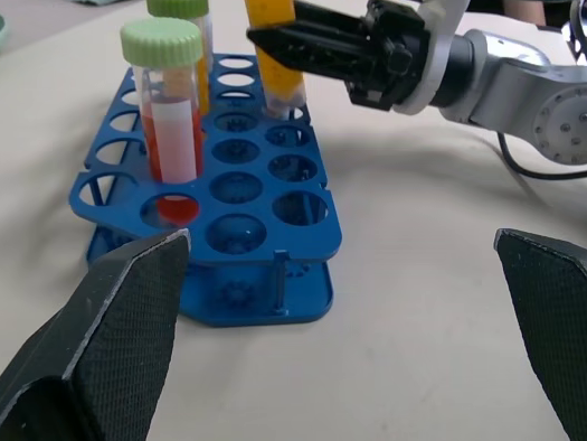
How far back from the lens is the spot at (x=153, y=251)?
8.3 centimeters.

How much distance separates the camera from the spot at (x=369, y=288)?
24.0 centimeters.

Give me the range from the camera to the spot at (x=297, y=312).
21.9 centimeters.

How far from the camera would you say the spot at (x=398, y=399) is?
19.2 centimeters.

